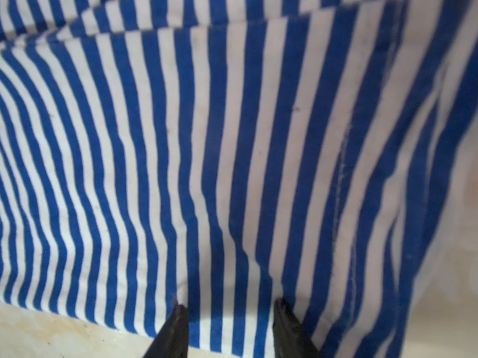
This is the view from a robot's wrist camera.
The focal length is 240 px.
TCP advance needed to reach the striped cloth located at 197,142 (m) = 0.017
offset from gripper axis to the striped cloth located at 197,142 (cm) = 1.3 to the left and 6.3 up
